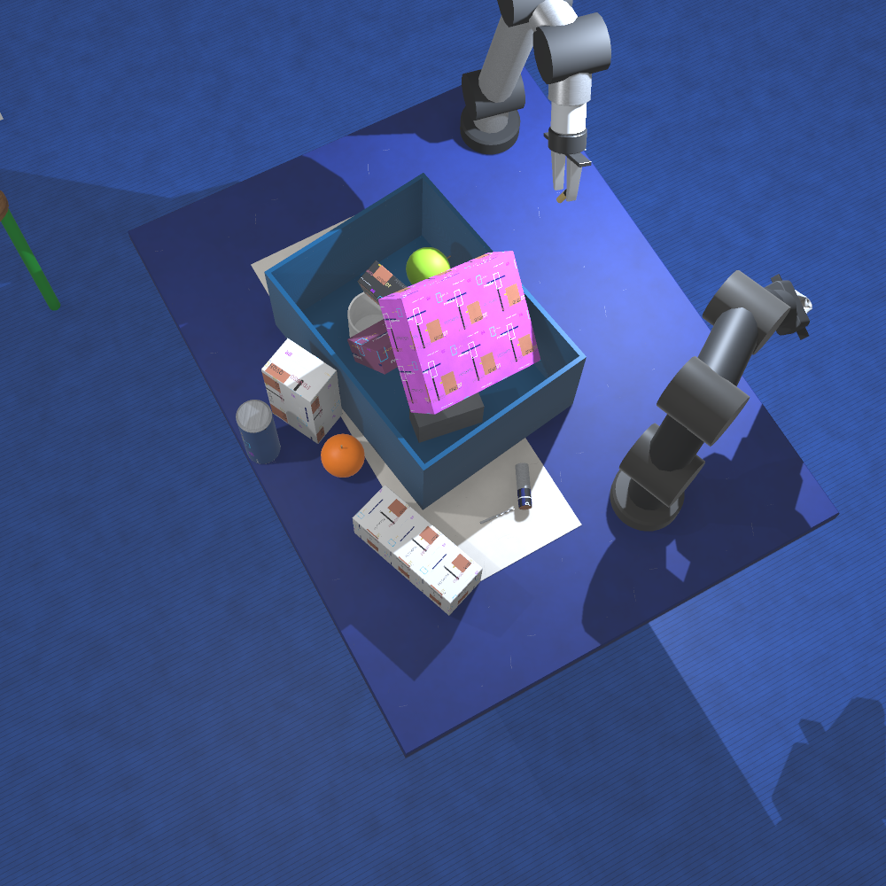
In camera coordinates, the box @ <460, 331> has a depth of 1.79 metres.
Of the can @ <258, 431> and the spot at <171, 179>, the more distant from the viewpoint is the spot at <171, 179>.
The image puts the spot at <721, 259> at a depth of 3.17 metres.
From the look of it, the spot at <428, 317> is 1.75 metres from the camera.
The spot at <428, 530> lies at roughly 1.83 metres from the camera.
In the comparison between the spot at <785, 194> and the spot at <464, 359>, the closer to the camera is the spot at <464, 359>.
